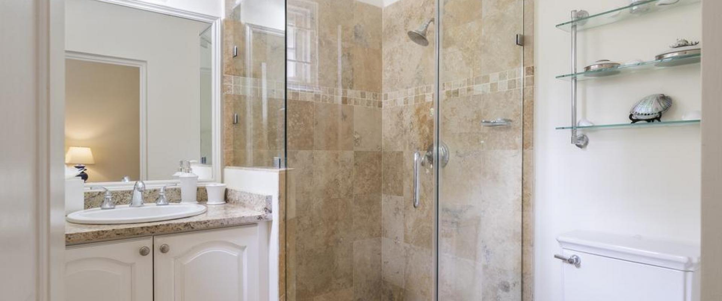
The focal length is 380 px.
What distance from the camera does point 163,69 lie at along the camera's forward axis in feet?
7.26

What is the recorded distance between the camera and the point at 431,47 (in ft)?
6.78

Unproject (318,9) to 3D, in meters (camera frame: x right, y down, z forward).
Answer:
(-0.23, -0.75, 2.02)

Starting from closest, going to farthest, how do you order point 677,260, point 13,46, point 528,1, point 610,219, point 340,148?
point 13,46 → point 677,260 → point 610,219 → point 528,1 → point 340,148

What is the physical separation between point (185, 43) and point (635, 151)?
7.73ft

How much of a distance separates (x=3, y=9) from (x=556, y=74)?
182cm

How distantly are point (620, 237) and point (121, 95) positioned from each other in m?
2.46

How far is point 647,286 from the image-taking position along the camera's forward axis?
4.11 feet

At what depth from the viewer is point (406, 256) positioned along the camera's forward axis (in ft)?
7.72

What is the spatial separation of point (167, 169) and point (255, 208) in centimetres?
66

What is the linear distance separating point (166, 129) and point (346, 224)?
3.89 ft

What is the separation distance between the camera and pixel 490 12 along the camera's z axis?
5.94 feet

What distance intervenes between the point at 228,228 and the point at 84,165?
0.88 meters

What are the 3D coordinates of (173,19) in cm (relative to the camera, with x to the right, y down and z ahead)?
(-111, -78, 226)

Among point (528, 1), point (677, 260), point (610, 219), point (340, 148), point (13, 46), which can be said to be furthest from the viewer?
point (340, 148)

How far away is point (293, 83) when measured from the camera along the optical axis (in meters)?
1.91

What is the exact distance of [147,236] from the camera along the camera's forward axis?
5.26ft

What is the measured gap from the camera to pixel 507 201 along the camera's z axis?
71.0 inches

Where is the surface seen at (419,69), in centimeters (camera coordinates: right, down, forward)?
(35, -49, 229)

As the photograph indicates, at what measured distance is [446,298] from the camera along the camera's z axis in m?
1.77

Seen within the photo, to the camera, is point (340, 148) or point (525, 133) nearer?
point (525, 133)

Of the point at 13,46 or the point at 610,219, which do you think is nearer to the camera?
the point at 13,46
